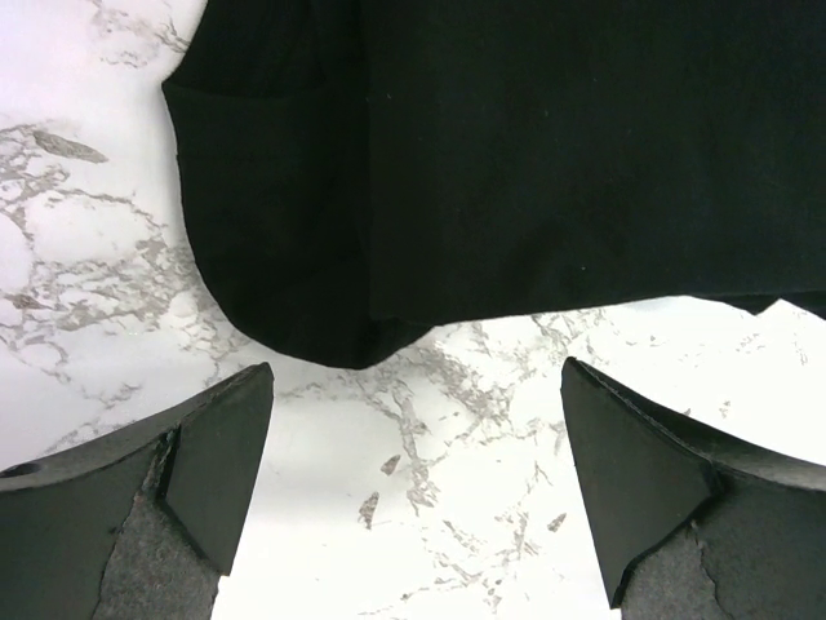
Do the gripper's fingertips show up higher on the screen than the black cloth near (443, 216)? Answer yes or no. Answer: No.
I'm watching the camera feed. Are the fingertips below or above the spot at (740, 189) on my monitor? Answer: The fingertips appear below the spot at (740, 189) in the shot.
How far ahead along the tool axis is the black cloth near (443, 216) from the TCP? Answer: Counting only the direction the gripper points, the black cloth near (443, 216) is ahead of the jaw tips by 4.2 cm.
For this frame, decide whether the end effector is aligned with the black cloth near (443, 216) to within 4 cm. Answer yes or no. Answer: yes
